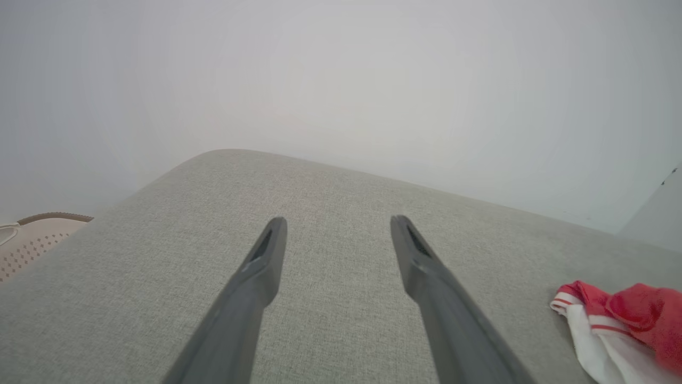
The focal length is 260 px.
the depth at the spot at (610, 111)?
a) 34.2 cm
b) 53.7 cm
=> b
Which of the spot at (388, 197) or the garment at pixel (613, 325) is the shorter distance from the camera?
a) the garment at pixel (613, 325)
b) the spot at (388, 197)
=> a
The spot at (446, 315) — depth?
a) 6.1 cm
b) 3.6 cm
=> a
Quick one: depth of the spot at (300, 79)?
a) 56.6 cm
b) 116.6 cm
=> a
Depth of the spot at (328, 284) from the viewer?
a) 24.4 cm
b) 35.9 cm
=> a
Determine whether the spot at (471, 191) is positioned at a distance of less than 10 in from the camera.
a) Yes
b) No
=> b
